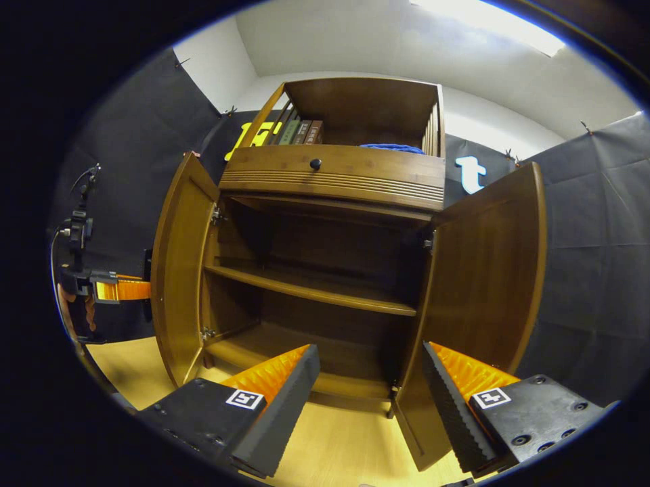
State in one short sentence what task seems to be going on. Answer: A robot or hand-held gripper seems to be opening or closing the doors of a wooden cabinet.
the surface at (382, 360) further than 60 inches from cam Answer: No.
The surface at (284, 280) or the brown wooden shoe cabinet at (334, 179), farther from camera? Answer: surface at (284, 280)
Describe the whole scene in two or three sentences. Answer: A brown wooden cabinet stands on a light wooden floor with its two lower doors open, and some books and a blue item sit in its upper section. Black and orange gripper fingers reach in from the bottom of the view, and another gripper is visible on the left. Dark sheeting covers the surrounding walls, with pale wall and ceiling above.
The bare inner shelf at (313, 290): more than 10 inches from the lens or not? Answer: Yes.
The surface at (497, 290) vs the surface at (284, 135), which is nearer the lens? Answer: surface at (497, 290)
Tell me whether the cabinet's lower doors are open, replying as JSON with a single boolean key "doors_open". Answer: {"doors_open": true}
